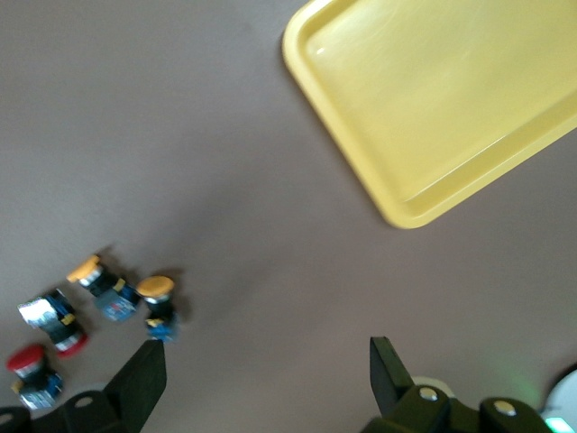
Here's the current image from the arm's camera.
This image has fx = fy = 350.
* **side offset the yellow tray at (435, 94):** 17.3 cm right
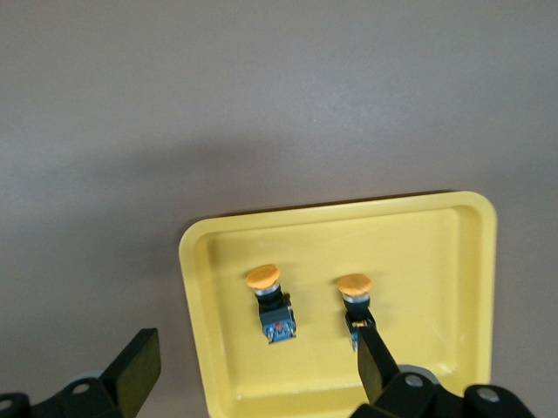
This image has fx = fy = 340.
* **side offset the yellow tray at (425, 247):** 17.7 cm right
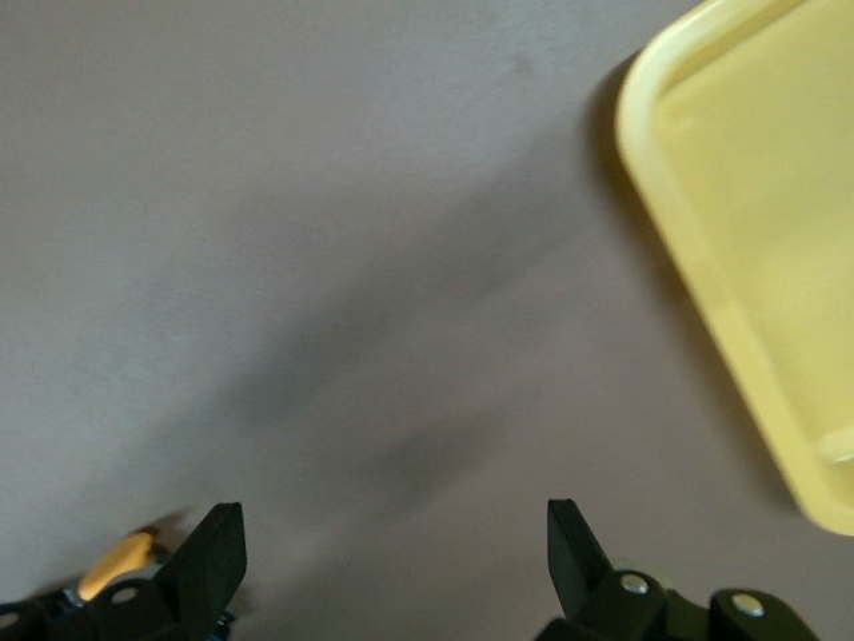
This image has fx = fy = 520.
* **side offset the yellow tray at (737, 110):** 14.5 cm right
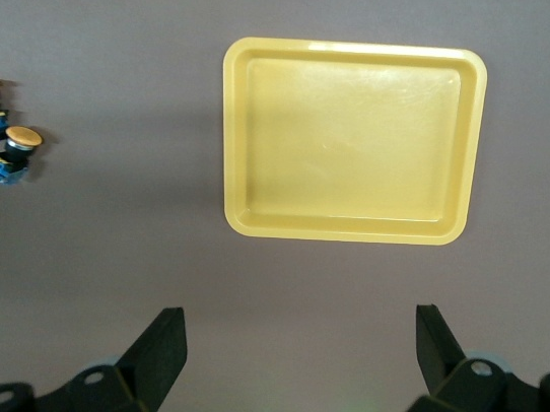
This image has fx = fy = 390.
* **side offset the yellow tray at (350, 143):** 4.7 cm right
